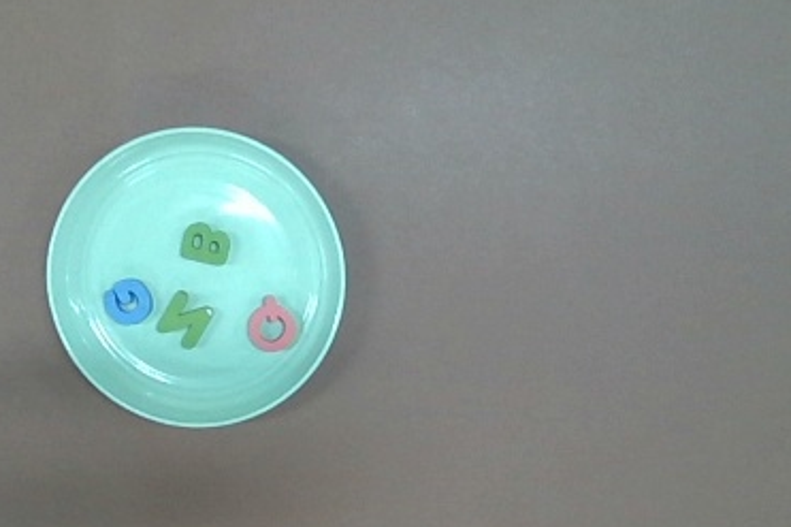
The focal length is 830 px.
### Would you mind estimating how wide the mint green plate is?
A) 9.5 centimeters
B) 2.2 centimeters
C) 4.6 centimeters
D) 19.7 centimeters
D

